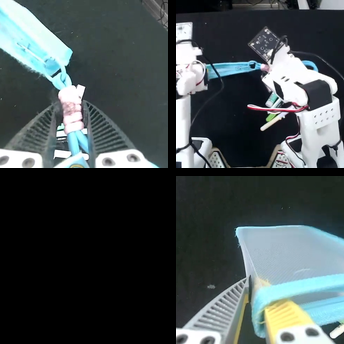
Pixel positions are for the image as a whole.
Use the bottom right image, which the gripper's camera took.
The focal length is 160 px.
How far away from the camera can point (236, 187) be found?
0.327 metres

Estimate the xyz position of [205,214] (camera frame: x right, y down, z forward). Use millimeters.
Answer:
(-106, -89, 316)

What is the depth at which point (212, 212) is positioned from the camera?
1.042 feet

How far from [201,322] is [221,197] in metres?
0.290

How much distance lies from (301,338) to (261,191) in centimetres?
31.3

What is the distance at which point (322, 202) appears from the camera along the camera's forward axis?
0.327 metres

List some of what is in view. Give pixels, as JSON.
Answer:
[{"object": "pouch", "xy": [298, 256]}]

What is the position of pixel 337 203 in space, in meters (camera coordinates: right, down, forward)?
(0.162, -0.118, 0.328)

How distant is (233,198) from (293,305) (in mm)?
283

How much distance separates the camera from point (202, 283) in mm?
297

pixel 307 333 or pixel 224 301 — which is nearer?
pixel 307 333

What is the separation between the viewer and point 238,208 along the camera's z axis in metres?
0.320

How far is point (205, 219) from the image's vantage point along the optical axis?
315 millimetres

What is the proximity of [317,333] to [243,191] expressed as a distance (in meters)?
0.313

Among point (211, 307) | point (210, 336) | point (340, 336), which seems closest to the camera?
point (210, 336)

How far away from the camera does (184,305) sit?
0.291 m

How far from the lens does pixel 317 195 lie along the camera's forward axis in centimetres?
32.9

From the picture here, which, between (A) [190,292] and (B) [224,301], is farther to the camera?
(A) [190,292]
